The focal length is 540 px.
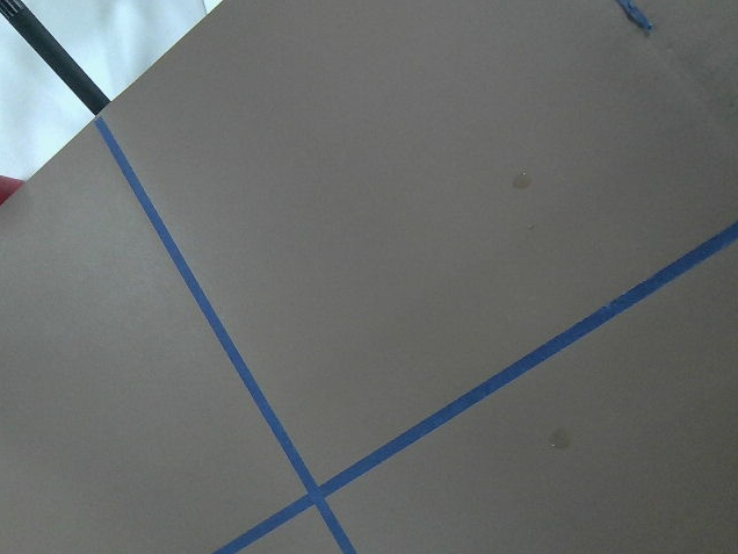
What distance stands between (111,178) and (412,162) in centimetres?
28.6

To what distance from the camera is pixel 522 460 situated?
392 millimetres

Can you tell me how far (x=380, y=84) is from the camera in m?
0.435

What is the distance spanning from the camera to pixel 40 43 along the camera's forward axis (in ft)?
1.782

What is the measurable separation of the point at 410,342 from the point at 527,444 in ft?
0.370

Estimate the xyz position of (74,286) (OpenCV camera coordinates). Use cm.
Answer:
(-27.9, 0.9, 51.2)

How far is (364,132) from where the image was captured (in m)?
0.437

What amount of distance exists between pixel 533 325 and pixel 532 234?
0.067 m

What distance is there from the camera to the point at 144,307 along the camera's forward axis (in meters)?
0.489

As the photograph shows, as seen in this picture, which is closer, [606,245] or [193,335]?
[606,245]

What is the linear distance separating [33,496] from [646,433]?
54.5cm

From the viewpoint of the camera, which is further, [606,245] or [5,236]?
[5,236]

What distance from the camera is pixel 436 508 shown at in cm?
40.8

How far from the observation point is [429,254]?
418mm

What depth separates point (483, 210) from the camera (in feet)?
1.337

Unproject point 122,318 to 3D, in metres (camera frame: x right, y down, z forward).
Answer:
(-0.226, 0.038, 0.495)

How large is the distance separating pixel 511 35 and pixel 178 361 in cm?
38.3

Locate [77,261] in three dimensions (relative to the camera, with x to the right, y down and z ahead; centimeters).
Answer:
(-27.7, -1.4, 51.2)

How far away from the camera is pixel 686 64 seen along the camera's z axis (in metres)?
0.373

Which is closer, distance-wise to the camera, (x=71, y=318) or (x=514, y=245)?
(x=514, y=245)

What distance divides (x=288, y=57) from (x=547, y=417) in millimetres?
355

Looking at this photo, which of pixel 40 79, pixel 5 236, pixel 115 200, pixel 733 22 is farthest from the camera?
pixel 40 79

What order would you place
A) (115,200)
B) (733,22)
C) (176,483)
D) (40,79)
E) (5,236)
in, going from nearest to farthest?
1. (733,22)
2. (176,483)
3. (115,200)
4. (5,236)
5. (40,79)
